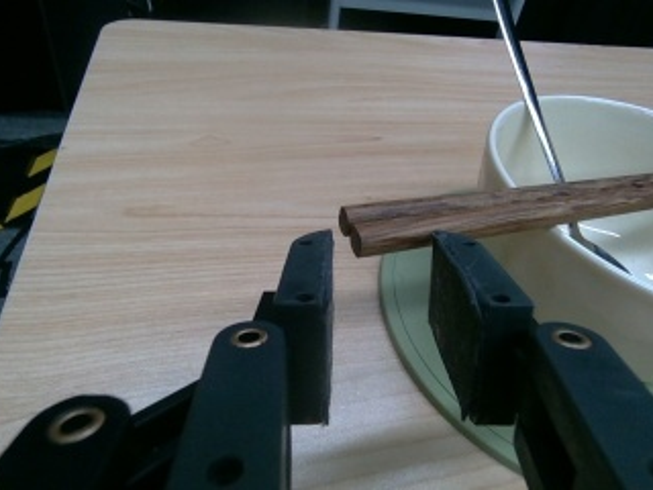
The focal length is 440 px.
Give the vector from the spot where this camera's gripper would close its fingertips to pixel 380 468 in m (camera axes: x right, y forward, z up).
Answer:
(0.004, 0.025, -0.063)

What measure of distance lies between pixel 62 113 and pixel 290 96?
1.393 metres

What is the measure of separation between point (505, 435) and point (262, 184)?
157 mm

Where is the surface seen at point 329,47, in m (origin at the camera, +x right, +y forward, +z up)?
(0.003, 0.365, 0.163)

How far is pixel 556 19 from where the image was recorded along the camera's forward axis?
5.492 ft

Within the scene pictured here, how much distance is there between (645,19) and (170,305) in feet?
6.182

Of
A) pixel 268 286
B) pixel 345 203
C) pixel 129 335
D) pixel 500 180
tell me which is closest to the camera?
pixel 500 180

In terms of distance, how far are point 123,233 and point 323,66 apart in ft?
0.699

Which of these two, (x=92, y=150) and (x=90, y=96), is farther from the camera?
(x=90, y=96)

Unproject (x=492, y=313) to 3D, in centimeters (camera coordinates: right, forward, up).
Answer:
(2.7, 7.2, -1.1)

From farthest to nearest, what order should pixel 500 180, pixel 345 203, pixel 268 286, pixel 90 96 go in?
pixel 90 96
pixel 345 203
pixel 268 286
pixel 500 180

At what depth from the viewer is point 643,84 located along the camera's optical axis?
0.399m

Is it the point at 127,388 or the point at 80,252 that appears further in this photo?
the point at 80,252

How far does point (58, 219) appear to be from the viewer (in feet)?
0.644

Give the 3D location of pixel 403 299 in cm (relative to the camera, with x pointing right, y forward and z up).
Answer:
(3.2, 18.2, -2.2)

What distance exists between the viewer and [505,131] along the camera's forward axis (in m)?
0.169

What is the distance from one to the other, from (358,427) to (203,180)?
0.143 meters

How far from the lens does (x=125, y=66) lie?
0.301 meters

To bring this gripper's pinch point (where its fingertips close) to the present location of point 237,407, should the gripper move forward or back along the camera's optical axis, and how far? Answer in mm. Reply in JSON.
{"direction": "back", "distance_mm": 57}

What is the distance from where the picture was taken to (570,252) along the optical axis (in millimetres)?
118

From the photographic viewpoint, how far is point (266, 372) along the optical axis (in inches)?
2.44

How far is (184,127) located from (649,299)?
9.29 inches

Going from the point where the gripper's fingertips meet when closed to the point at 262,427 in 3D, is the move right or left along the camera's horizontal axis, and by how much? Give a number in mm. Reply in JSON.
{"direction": "left", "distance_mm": 20}

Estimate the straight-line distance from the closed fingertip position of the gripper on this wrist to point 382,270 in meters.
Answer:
0.080

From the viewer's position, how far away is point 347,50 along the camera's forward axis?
1.207 feet

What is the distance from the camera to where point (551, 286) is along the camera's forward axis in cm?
13.0

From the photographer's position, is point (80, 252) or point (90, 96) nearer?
point (80, 252)
